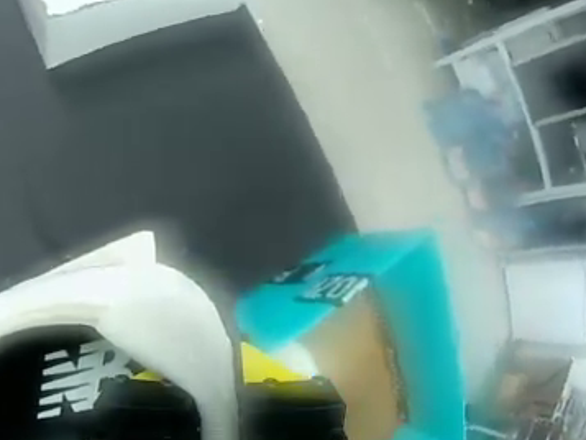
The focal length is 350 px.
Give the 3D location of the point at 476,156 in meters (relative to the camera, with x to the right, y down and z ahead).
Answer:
(1.086, -0.354, 1.794)

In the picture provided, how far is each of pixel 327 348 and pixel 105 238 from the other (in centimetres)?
32.9

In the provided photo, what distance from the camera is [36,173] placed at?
0.291 m

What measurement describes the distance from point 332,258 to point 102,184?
281 mm

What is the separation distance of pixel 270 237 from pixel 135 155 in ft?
0.638

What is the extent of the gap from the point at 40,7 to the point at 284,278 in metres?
0.410

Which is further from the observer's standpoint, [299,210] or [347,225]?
[347,225]

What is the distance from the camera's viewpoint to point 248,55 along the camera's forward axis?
0.453 m

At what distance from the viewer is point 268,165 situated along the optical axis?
451 millimetres

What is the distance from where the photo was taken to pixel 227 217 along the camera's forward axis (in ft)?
1.351

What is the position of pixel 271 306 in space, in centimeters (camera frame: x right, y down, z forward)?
(-2.0, 8.8, 34.7)

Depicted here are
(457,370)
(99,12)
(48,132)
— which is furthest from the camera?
(457,370)

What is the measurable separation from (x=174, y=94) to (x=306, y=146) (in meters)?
0.197

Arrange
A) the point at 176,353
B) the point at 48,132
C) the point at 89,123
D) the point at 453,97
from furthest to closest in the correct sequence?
the point at 453,97 > the point at 89,123 > the point at 48,132 > the point at 176,353

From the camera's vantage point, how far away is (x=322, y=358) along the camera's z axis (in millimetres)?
462

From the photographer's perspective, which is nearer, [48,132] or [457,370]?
[48,132]

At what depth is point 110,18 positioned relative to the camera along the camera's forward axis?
29.1 cm

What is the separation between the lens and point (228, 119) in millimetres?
425

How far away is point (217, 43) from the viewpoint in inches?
16.79

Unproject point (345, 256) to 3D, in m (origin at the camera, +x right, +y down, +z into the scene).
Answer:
(0.062, 0.043, 0.403)

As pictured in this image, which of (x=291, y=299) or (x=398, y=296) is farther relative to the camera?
(x=398, y=296)

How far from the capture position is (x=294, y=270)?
43.7 cm

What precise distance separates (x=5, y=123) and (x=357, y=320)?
53.3cm
